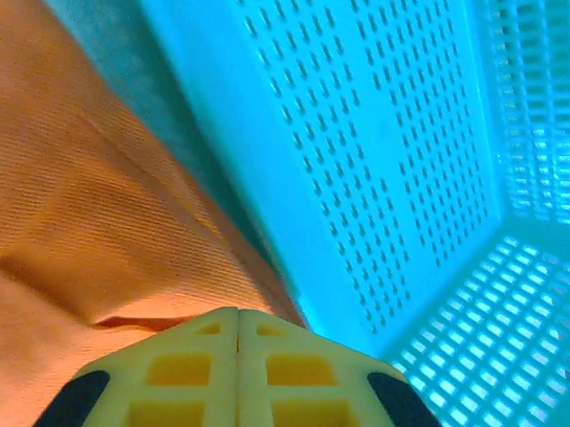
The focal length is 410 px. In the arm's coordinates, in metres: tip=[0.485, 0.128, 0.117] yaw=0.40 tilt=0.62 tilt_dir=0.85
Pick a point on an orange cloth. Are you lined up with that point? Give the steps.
Orange cloth: at (17, 285)
Going straight down, the gripper lands at: (113, 221)
Gap right in the image ≈ -0.038 m
Gap up in the image ≈ -0.021 m
Image right, in the arm's axes = (cos(yaw), sin(yaw)) = (cos(0.40), sin(0.40)) = (0.921, 0.389)
Image up, in the arm's axes = (-sin(yaw), cos(yaw)) = (-0.389, 0.921)
Move = gap right * image right + gap up * image up = -0.038 * (0.921, 0.389) + (-0.021) * (-0.389, 0.921) = (-0.027, -0.034) m
New position = tip + move = (0.485, 0.128) + (-0.027, -0.034) = (0.458, 0.094) m
Distance to move = sqrt((-0.027)^2 + (-0.034)^2) = 0.043 m
Lined up (within 0.02 m)? 0.043 >= 0.02, so no
